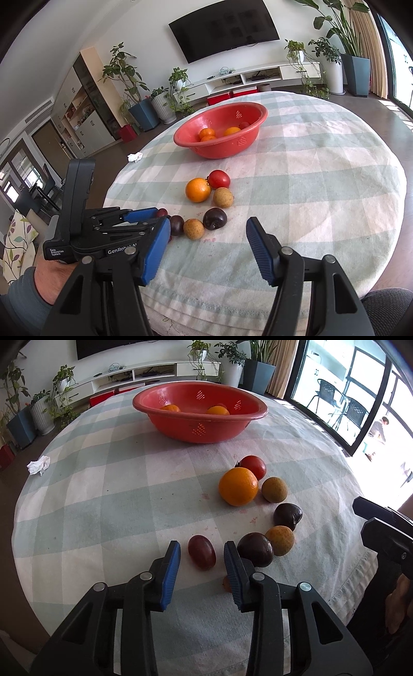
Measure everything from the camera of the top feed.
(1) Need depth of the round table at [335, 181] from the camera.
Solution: 164 mm.
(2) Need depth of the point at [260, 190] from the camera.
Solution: 211 mm.
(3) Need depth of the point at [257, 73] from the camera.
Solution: 1713 mm.
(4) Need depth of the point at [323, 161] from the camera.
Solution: 195 mm.
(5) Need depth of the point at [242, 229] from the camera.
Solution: 180 mm.
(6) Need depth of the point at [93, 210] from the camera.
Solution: 196 mm.
